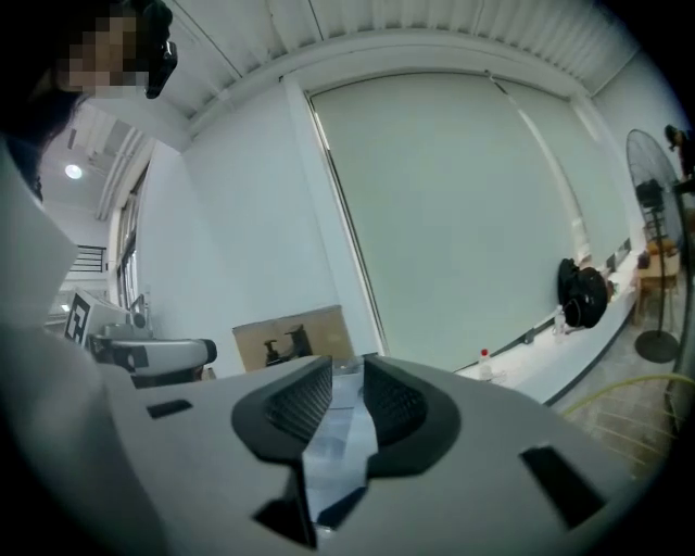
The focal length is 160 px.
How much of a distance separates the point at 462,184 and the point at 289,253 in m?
0.968

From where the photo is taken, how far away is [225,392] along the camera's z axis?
4.2cm

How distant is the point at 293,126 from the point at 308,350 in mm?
1117

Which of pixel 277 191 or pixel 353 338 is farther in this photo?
pixel 277 191

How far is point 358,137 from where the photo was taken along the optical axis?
0.808 m

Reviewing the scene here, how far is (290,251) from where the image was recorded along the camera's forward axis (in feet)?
2.223

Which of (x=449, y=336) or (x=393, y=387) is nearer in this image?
(x=393, y=387)

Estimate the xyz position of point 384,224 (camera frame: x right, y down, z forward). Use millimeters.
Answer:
(180, -249, 776)

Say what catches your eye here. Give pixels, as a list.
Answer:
- sink (345, 418)

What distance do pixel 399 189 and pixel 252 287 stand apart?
34.57 inches

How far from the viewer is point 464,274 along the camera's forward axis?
72.0 centimetres

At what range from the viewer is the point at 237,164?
2.471ft

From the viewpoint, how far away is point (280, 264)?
68.4 cm

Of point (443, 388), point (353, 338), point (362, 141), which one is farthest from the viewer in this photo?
point (362, 141)

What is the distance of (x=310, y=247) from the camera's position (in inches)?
26.08

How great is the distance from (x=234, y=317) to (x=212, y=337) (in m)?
0.263

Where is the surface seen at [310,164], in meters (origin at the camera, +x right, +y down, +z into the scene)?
(-0.172, -0.493, 0.640)

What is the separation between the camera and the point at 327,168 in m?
0.668
